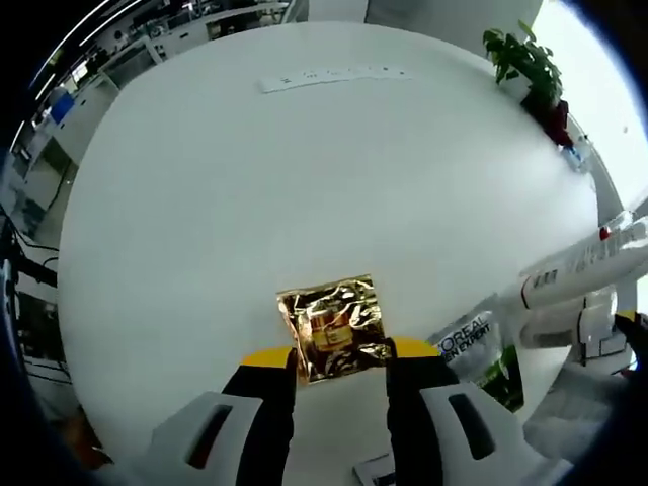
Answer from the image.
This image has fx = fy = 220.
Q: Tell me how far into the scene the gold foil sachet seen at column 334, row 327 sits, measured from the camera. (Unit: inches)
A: 4.7 inches.
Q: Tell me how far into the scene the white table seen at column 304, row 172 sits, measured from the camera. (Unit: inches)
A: 7.6 inches.
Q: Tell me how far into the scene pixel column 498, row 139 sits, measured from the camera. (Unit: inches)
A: 10.5 inches.
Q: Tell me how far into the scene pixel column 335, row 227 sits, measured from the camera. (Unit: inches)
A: 6.9 inches.
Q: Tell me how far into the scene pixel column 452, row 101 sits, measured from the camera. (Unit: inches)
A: 11.3 inches.
